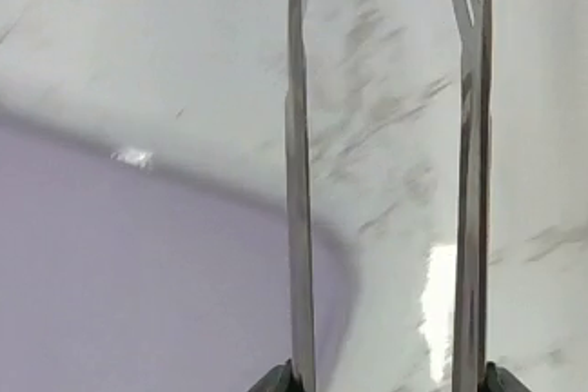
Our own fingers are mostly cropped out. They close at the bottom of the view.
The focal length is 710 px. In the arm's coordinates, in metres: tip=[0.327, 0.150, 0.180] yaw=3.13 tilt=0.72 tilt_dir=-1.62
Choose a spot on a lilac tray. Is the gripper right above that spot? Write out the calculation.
Lilac tray: at (64, 305)
Spot straight below the gripper: (378, 275)
Gap right in the picture: about -0.138 m
Gap up in the picture: about -0.012 m
Picture right, in the arm's axes = (cos(yaw), sin(yaw)) = (cos(3.13), sin(3.13)) = (-1.000, 0.012)
Picture up, in the arm's axes = (-sin(yaw), cos(yaw)) = (-0.012, -1.000)
Move = gap right * picture right + gap up * picture up = -0.138 * (-1.000, 0.012) + (-0.012) * (-0.012, -1.000) = (0.138, 0.010) m
Target = tip + move = (0.327, 0.150) + (0.138, 0.010) = (0.465, 0.160) m
Distance to move = sqrt(0.138^2 + 0.010^2) = 0.138 m
Lined up (within 0.02 m)? 0.138 >= 0.02, so no
